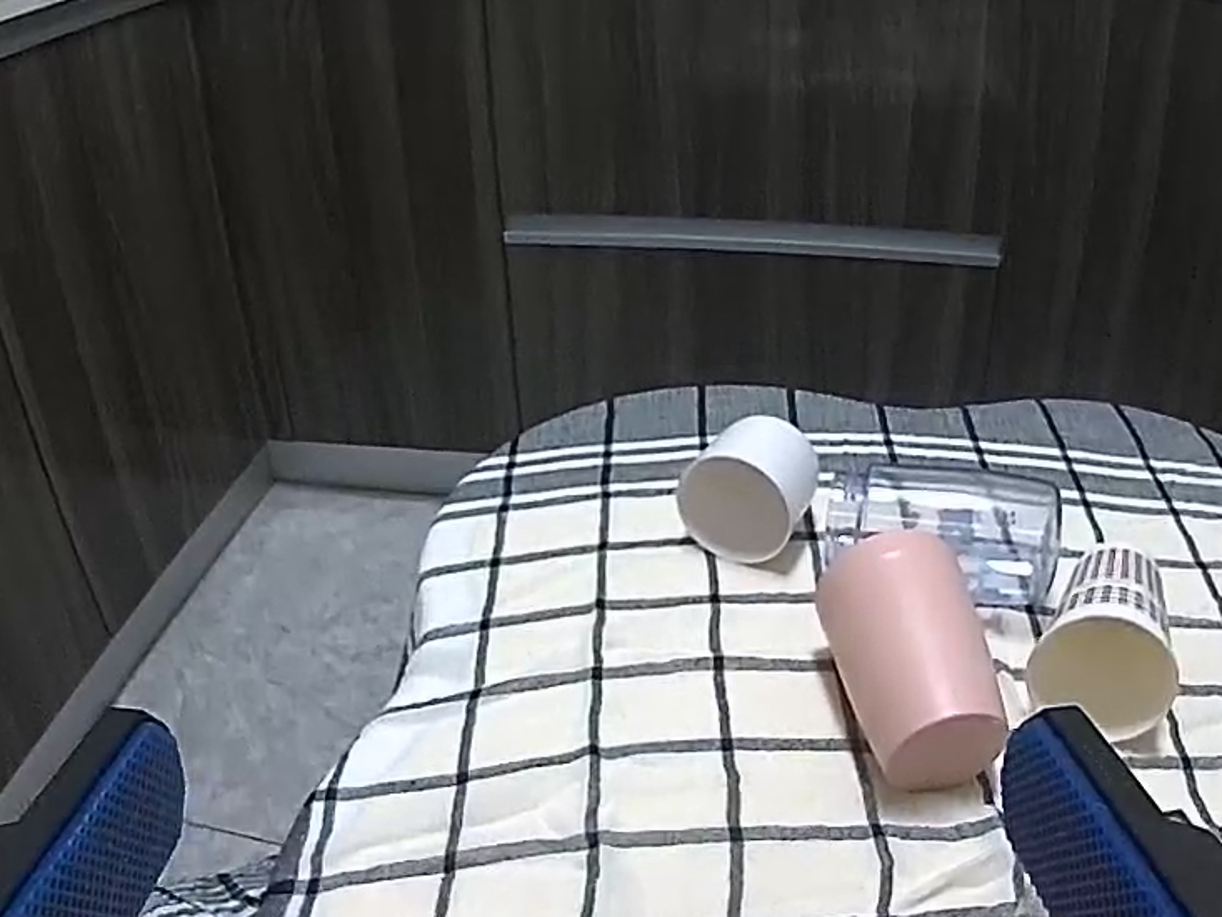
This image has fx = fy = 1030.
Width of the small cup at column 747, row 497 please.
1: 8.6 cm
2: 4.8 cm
1
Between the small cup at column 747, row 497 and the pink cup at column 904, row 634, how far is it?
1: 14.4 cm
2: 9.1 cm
1
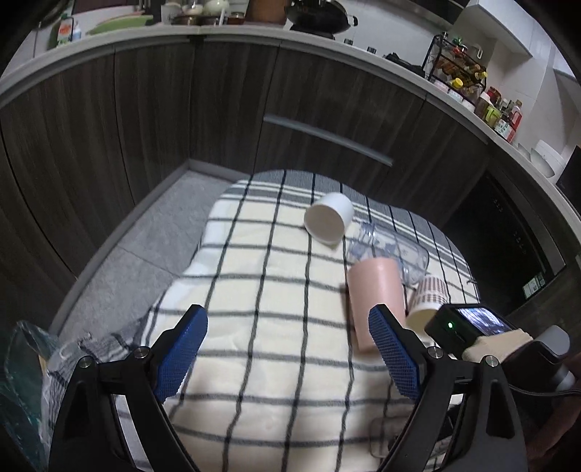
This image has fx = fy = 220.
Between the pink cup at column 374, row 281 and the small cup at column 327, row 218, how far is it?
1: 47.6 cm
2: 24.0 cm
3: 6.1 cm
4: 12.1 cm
4
